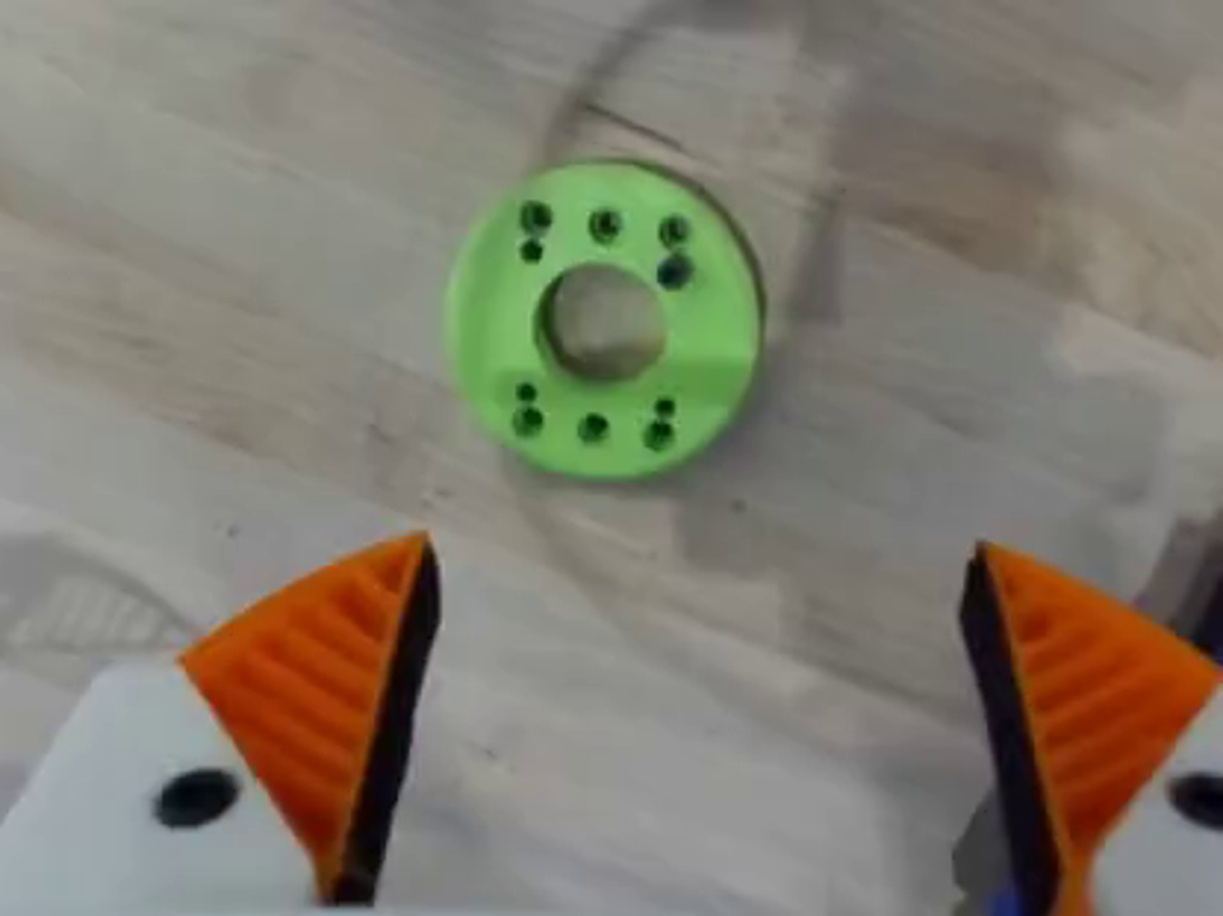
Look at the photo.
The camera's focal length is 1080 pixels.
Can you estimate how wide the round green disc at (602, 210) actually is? 3.5 in or so.
